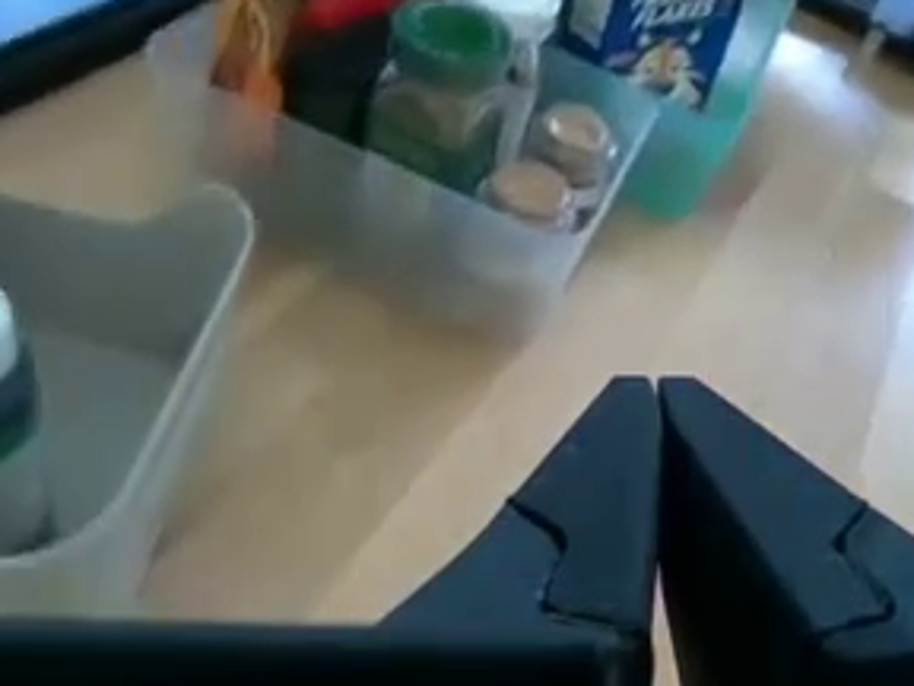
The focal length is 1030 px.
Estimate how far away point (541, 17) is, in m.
0.397
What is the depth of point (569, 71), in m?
0.461
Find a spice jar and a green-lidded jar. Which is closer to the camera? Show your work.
Spice jar: pixel (576, 147), depth ≈ 42.9 cm
Green-lidded jar: pixel (439, 100), depth ≈ 36.3 cm
Compare the depths: 36.3 < 42.9
Closer: green-lidded jar
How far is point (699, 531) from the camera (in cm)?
8.1
